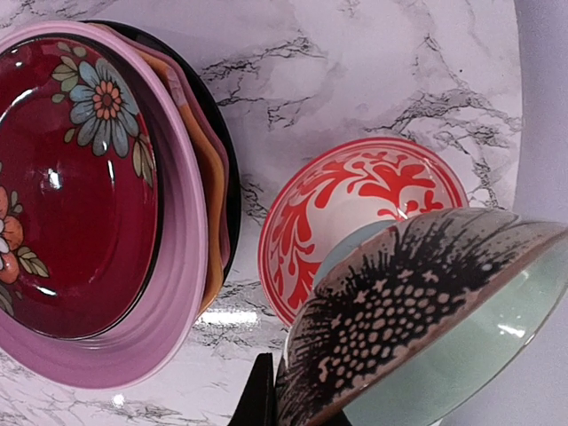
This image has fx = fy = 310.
distance camera to the pink-white floral bowl at pixel (355, 209): 0.182 m
distance camera to the spot at pixel (49, 406): 0.252 m
distance camera to the spot at pixel (426, 114): 0.181 m
distance camera to the pale green bowl at pixel (417, 303): 0.049 m
distance camera to the spot at pixel (409, 69): 0.172 m
distance camera to the spot at pixel (176, 209): 0.118 m
depth to the spot at pixel (71, 379): 0.133 m
estimated 3D distance, the pale green bowl at pixel (417, 303) to the spot at pixel (74, 205): 0.149 m
